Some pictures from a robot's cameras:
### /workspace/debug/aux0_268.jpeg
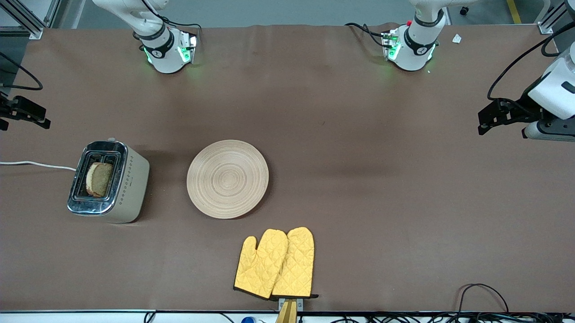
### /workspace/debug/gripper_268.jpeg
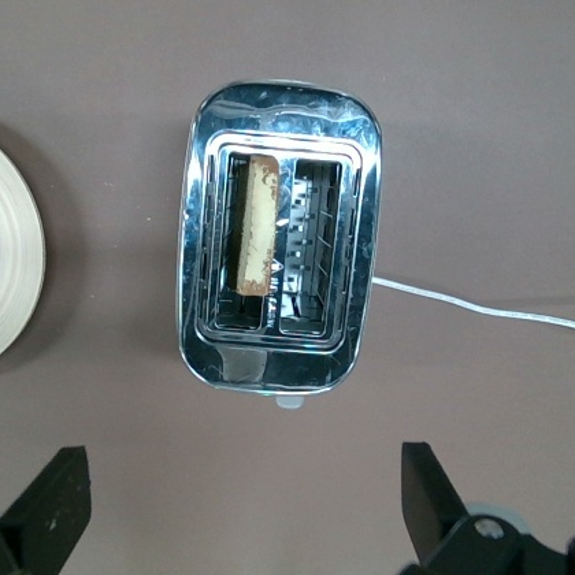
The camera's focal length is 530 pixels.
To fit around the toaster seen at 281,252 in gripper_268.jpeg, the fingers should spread 15.5 cm.
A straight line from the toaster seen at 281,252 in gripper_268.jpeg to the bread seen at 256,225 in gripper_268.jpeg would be 3.4 cm long.
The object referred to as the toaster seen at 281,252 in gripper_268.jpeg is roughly 24.6 cm long.
